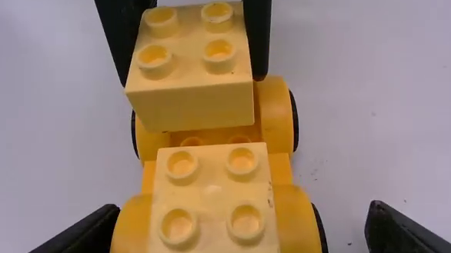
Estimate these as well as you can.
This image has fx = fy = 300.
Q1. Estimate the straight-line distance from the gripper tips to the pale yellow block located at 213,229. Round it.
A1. 0.02 m

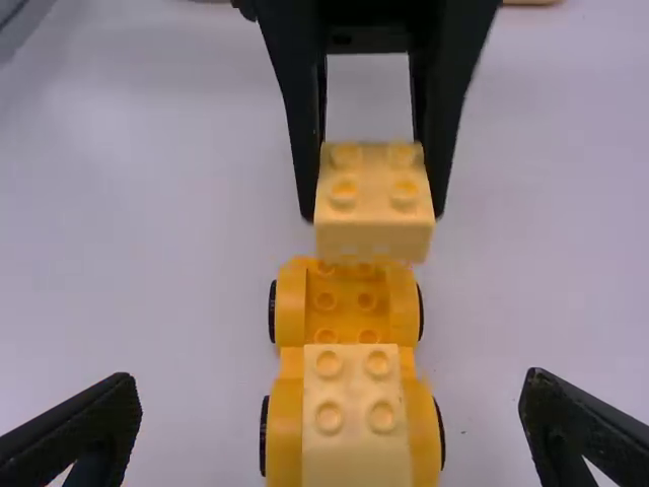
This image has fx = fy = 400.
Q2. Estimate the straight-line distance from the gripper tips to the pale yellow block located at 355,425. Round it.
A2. 0.03 m

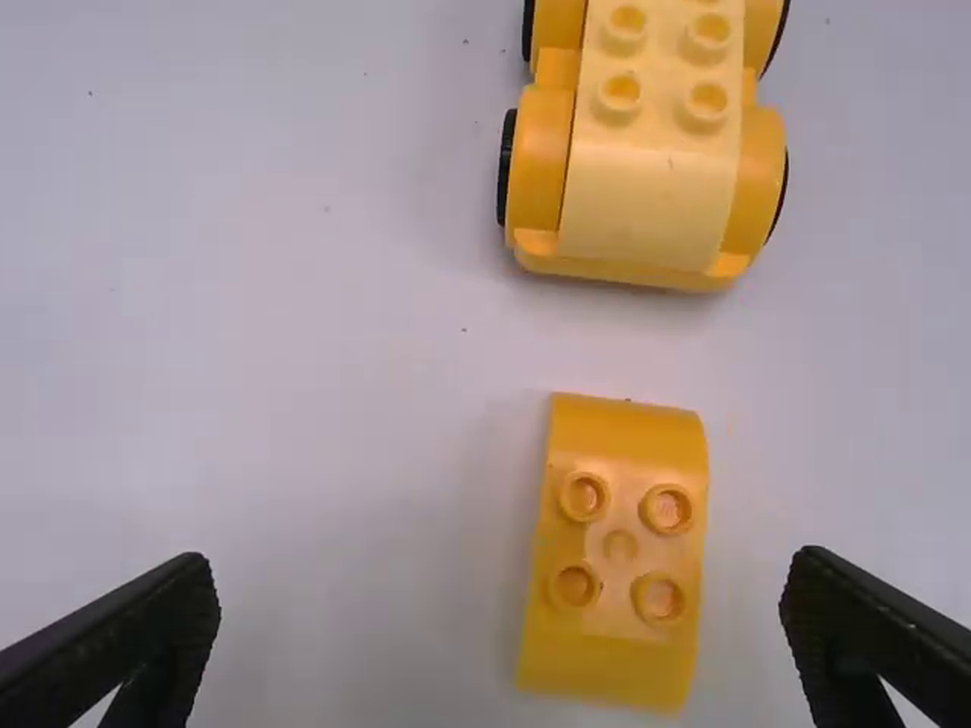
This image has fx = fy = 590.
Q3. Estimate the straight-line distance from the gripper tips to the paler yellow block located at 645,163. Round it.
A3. 0.08 m

